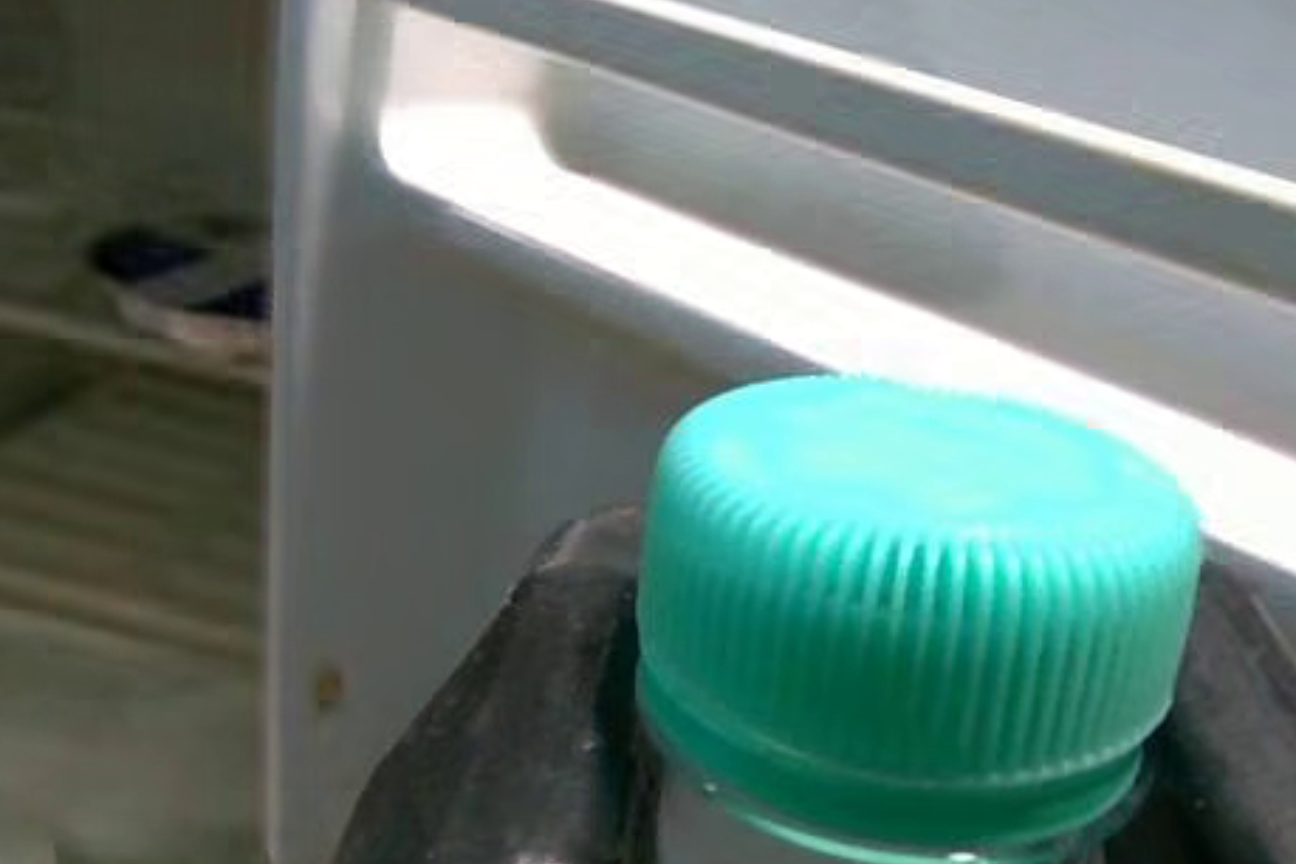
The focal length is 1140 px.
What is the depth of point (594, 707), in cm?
6.5
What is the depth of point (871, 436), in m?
0.070
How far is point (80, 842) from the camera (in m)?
0.707
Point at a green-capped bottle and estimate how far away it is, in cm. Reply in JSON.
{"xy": [913, 600], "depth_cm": 5.7}
